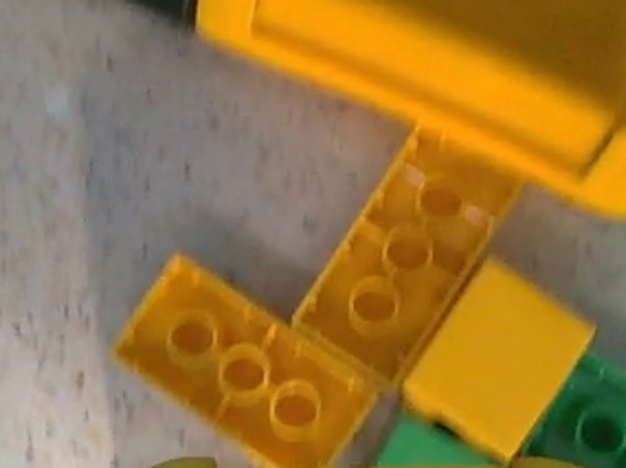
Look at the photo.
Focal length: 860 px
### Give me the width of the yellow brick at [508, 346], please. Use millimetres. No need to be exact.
Something like 31 mm.

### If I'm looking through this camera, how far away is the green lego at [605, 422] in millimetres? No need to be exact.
The depth is 219 mm.

